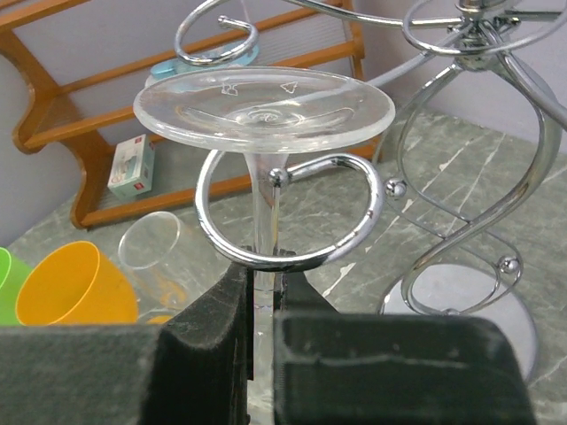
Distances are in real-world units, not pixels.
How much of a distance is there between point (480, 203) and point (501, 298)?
133 millimetres

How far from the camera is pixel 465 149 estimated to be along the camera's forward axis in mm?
509

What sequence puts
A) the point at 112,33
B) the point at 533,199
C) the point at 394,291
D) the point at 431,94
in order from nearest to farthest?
the point at 431,94
the point at 394,291
the point at 533,199
the point at 112,33

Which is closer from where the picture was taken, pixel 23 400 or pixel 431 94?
pixel 23 400

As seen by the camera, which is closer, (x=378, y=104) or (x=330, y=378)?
(x=330, y=378)

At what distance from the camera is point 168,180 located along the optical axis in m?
0.64

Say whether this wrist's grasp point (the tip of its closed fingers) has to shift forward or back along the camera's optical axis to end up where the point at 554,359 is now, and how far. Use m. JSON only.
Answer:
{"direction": "forward", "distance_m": 0.188}

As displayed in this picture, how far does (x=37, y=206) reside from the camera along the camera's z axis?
699mm

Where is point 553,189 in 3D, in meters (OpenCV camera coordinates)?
(0.311, -0.027, 0.436)

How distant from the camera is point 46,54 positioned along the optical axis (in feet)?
1.95

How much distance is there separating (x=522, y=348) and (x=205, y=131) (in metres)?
0.36

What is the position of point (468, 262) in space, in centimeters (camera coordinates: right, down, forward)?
(20.0, 5.4, 41.4)

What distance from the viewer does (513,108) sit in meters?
0.48

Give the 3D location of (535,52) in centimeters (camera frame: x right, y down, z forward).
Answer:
(27.5, -17.5, 41.2)

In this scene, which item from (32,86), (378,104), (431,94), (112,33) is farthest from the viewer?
(112,33)

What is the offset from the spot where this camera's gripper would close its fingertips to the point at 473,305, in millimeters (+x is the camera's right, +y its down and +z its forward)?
(186, 71, 215)

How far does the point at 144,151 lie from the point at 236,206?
201 millimetres

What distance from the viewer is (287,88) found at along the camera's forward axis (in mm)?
124

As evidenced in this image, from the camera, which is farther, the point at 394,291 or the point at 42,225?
the point at 42,225

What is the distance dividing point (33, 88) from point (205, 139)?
626 mm

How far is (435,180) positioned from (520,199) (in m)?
0.29

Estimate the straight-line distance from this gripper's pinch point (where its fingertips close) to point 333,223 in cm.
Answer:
35.5

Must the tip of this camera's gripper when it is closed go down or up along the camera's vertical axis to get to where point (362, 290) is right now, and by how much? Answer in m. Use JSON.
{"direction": "down", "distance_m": 0.070}

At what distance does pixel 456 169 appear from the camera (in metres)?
0.49

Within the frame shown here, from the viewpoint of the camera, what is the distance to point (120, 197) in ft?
2.01

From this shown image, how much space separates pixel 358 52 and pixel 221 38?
0.22 meters

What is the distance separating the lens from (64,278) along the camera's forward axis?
1.217 ft
